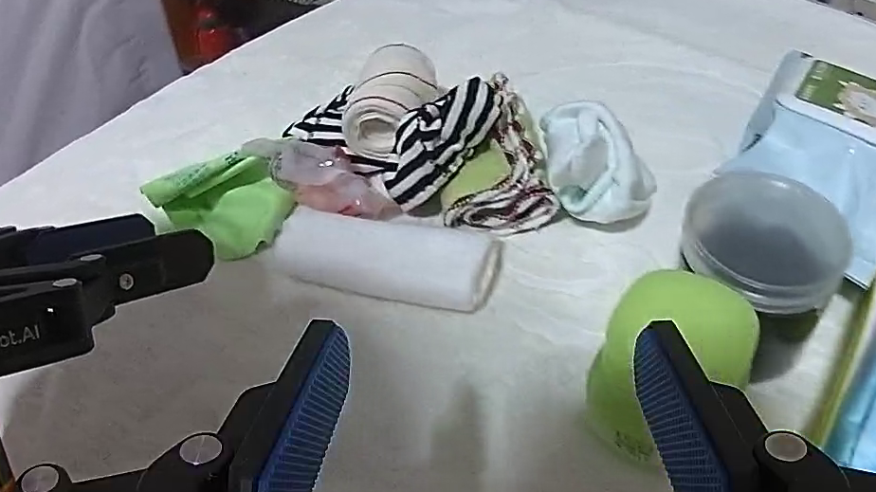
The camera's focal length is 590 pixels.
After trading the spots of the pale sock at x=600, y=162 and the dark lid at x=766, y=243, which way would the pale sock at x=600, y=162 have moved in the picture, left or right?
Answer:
right
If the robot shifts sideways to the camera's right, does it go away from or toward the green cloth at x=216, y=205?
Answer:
away from
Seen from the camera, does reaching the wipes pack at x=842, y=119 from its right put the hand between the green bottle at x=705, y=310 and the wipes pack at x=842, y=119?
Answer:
no
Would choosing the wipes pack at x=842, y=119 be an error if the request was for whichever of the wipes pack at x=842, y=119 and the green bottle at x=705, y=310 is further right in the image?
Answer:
no
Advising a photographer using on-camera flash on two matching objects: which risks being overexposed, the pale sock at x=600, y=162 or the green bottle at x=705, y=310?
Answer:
the green bottle
